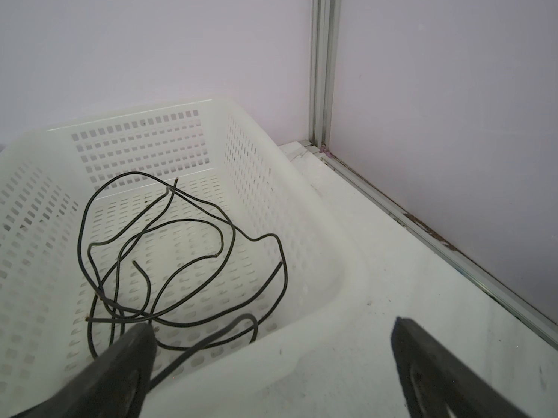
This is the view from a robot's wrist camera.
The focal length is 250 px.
Input: how far ahead of the gripper tips is the white basket located at (x=3, y=299) along its axis
Output: 7.4 cm
Input: How far to the side of the end effector does the white basket located at (x=3, y=299) lie?
Output: left: 19.8 cm
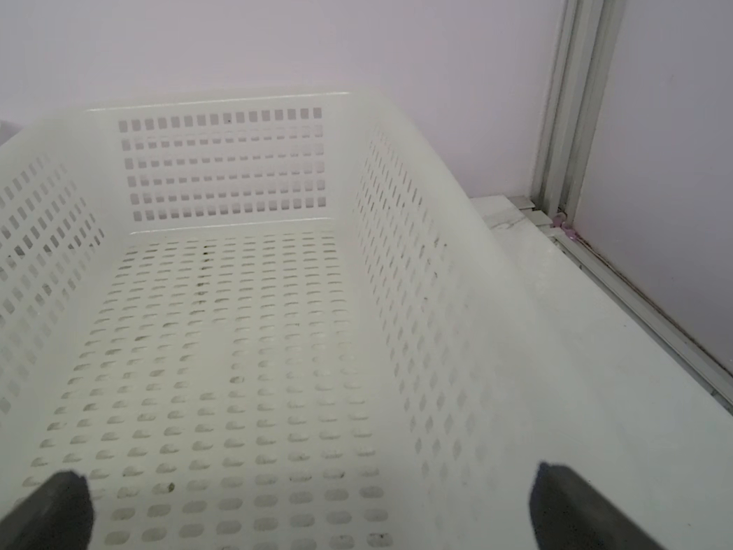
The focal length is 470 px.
Input: how far ahead of the gripper tips is the white basket located at (x=208, y=304) along its axis
Output: 20.2 cm
Input: How far to the side of the end effector does the white basket located at (x=208, y=304) lie?
Output: left: 6.2 cm
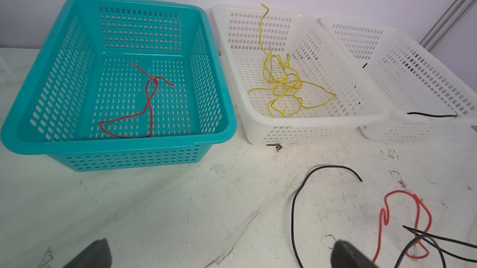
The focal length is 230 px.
Input: how far ahead of the gripper tips is the teal basket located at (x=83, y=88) along its axis
Output: 33.0 cm
Input: How far to the side of the end effector does the teal basket lie?
Output: left: 24.5 cm
